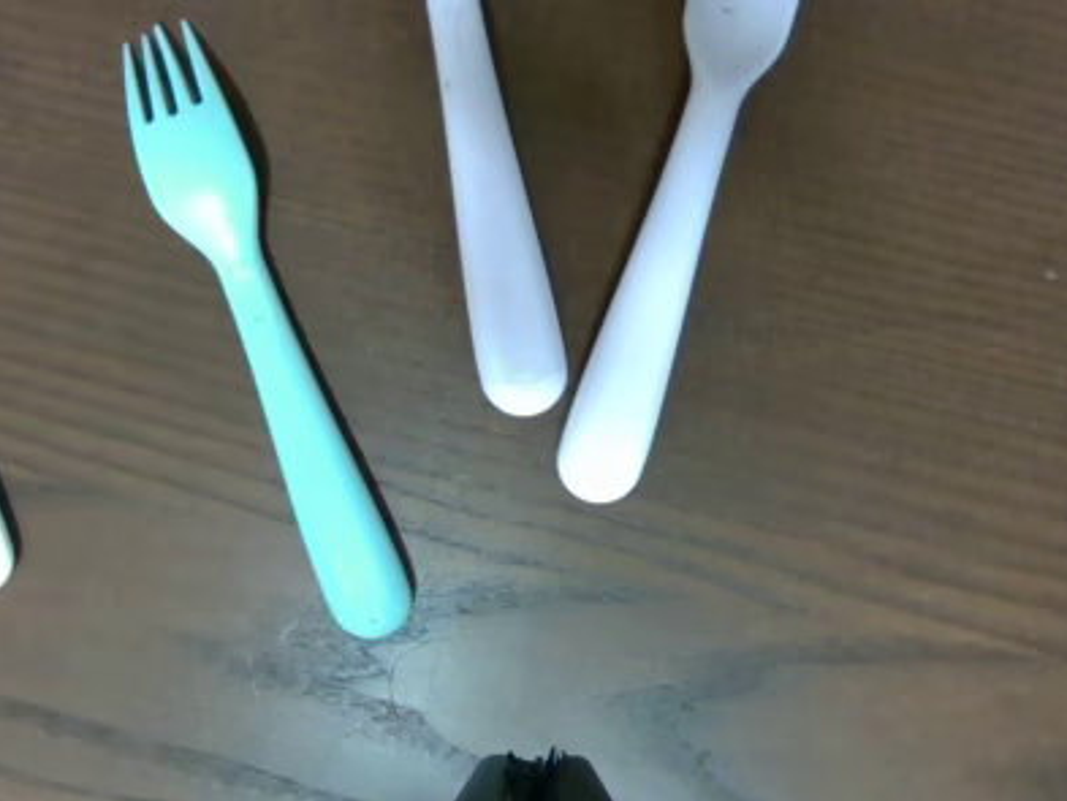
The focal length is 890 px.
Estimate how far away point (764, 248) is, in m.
0.222
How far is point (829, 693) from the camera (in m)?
0.242
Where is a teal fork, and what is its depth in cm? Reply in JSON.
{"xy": [194, 158], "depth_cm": 20.7}
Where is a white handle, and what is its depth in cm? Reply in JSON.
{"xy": [511, 313], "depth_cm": 21.6}
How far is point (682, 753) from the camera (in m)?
0.245
